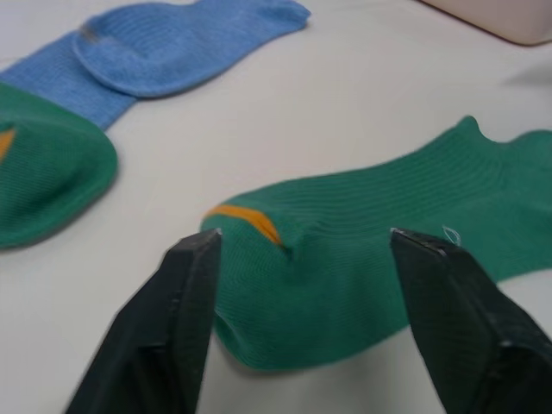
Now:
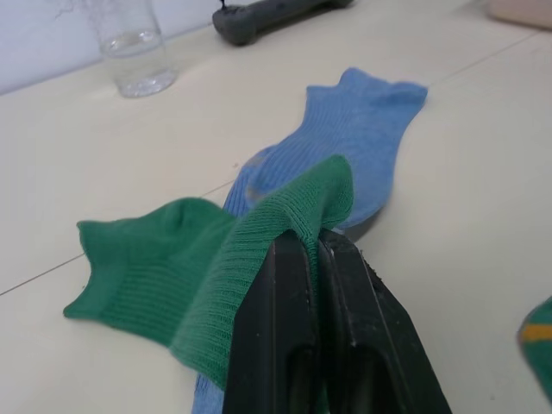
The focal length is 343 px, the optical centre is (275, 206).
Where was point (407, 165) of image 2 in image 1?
[274, 61]
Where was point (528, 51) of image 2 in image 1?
[398, 12]
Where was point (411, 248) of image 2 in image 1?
[257, 115]
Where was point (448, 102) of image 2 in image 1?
[325, 28]
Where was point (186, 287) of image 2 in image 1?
[17, 104]
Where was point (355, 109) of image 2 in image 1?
[241, 13]
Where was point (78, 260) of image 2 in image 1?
out of view
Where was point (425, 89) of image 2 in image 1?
[309, 11]
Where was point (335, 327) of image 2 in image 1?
on the gripper
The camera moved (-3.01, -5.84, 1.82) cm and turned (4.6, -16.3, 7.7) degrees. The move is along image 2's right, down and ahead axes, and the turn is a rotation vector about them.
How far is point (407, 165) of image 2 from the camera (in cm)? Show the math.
Same point in image 1: (274, 61)
Lens distortion: small
Corrected for the turn = (274, 61) rotated by (-4.6, 16.3, -7.7) degrees = (354, 83)
Parallax in y = 83 - 165 = -82 px
Pixels from centre = 83 - 206 = -123 px
Depth = (focal length × move down - pixels from centre × move ahead) / parallax = (343 × (-5.84) - (-123) × 1.82) / (-82) = (-2003.12 - (-223.86)) / (-82) = -1779.26 / (-82) = 21.7 cm
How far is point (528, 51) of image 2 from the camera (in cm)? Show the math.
Same point in image 1: (398, 12)
Lens distortion: small
Corrected for the turn = (398, 12) rotated by (-4.6, 16.3, -7.7) degrees = (484, -1)
Parallax in y = -1 - 51 = -52 px
Pixels from centre = -1 - 206 = -207 px
Depth = (focal length × move down - pixels from centre × move ahead) / parallax = (343 × (-5.84) - (-207) × 1.82) / (-52) = (-2003.12 - (-376.74)) / (-52) = -1626.38 / (-52) = 31.3 cm
